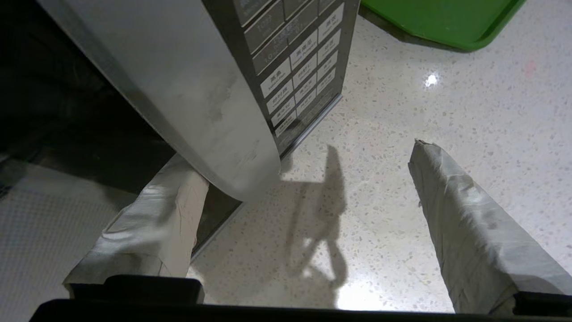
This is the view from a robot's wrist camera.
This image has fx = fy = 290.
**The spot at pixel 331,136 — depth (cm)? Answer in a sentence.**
I'd estimate 30.9 centimeters.

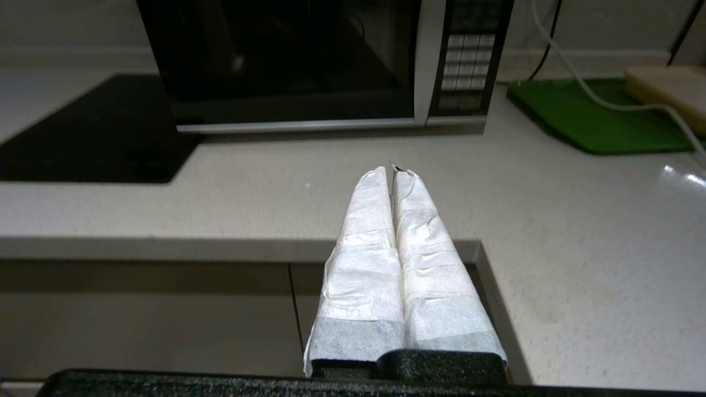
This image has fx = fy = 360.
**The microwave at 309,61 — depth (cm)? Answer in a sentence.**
I'd estimate 49.9 centimeters.

